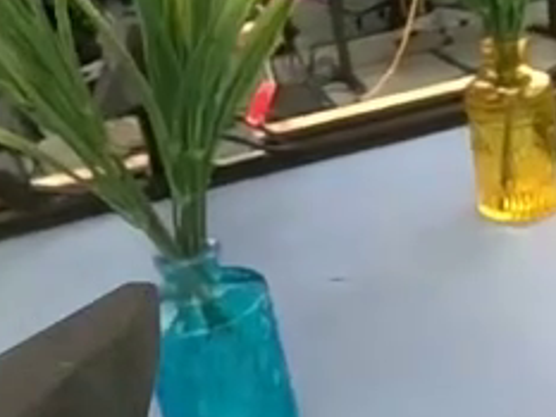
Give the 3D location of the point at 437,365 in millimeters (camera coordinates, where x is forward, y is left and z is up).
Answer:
(415, -87, -84)

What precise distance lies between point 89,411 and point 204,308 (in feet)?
0.854

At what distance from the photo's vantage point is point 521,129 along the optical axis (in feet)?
1.708

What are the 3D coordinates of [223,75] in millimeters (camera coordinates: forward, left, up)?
(301, 20, 52)

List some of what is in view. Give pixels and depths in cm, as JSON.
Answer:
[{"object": "blue vase", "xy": [223, 375], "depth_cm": 34.6}]

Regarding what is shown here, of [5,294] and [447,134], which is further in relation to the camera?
[447,134]

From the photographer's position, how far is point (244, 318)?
0.347 metres

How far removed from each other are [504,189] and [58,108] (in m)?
0.340

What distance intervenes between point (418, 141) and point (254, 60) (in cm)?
48.5

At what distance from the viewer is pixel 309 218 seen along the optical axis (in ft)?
2.093

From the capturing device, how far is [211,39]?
291 mm

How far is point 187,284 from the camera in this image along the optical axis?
0.340 meters

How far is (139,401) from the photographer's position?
99 millimetres

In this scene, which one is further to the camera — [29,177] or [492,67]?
[29,177]

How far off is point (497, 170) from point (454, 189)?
0.309 feet

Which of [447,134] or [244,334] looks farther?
[447,134]

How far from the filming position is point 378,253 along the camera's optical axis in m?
0.551

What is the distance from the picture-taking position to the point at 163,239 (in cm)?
33.2
